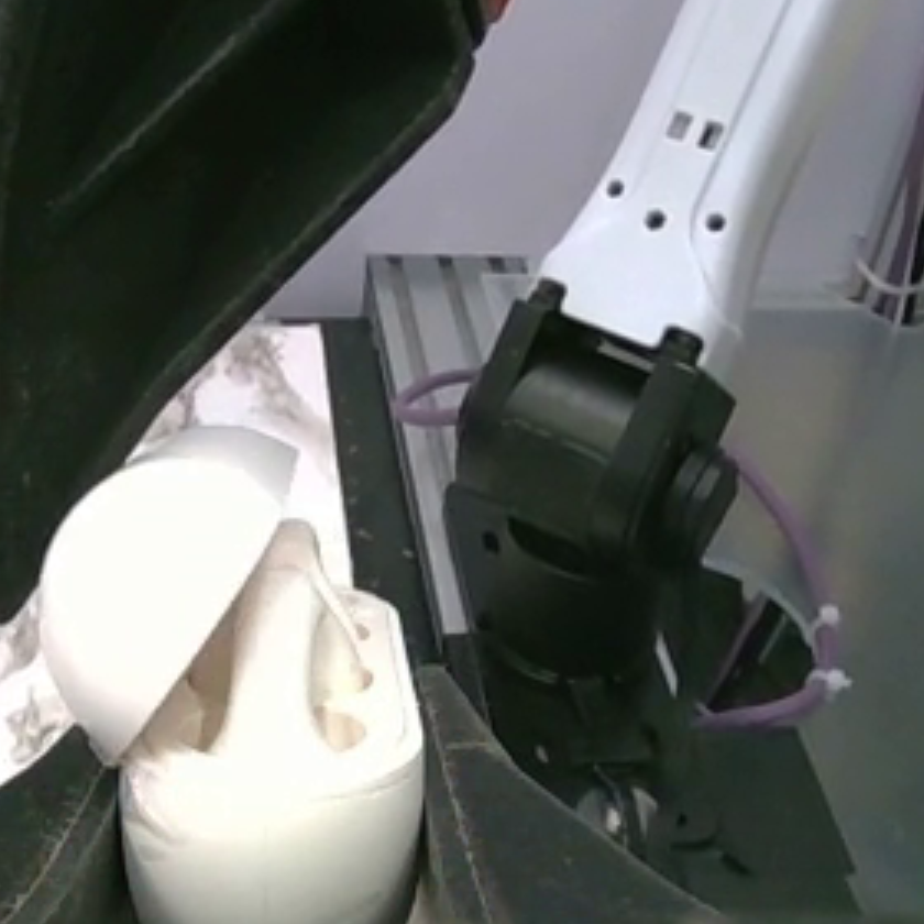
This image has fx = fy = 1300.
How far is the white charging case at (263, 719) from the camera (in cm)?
10.4
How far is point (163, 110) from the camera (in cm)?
11.6
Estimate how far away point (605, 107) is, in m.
0.69
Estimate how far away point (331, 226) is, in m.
0.14
